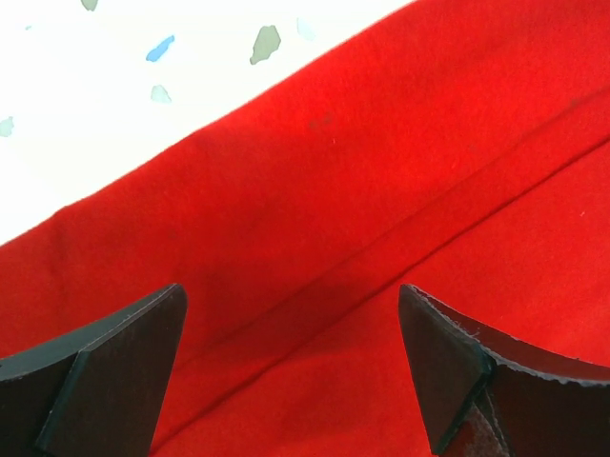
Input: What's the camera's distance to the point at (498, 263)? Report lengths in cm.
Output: ~18.9 cm
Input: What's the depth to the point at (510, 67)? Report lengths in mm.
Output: ~180 mm
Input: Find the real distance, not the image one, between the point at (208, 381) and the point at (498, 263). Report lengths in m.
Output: ~0.155 m
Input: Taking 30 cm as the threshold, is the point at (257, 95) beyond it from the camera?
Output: no
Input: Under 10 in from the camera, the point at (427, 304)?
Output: yes
